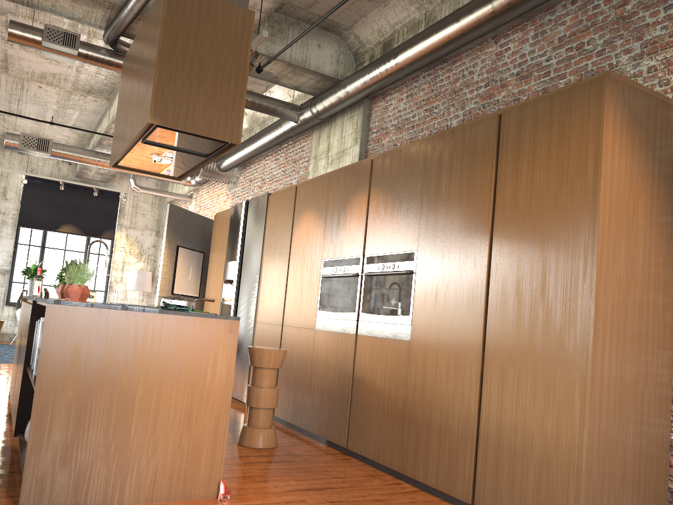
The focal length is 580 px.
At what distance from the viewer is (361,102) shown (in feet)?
26.1

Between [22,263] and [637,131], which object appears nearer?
[637,131]

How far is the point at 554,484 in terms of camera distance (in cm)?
363

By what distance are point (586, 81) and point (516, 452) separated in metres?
2.50

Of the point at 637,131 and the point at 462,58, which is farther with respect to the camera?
the point at 462,58

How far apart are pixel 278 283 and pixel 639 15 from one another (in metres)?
4.89

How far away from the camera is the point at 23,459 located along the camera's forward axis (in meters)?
4.19

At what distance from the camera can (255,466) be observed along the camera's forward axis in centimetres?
499

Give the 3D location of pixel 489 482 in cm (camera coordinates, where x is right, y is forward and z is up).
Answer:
(107, 408, -148)

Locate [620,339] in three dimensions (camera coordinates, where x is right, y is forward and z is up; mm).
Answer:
(1787, 3663, -429)

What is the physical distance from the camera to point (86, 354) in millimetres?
3641

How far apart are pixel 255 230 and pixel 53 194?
1011 cm

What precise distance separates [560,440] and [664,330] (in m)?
1.07

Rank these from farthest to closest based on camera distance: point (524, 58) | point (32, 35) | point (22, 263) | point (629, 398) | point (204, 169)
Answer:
1. point (22, 263)
2. point (204, 169)
3. point (32, 35)
4. point (524, 58)
5. point (629, 398)

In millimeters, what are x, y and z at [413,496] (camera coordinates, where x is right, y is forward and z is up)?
(597, 4543, -1753)

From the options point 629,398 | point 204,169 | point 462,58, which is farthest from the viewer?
point 204,169

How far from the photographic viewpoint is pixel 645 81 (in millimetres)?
4434

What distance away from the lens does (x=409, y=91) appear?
7.17 m

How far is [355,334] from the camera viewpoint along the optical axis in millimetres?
5884

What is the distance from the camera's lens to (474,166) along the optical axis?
463 centimetres

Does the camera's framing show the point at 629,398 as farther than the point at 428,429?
No

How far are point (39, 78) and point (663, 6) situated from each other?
1033 cm

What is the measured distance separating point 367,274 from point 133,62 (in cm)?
283
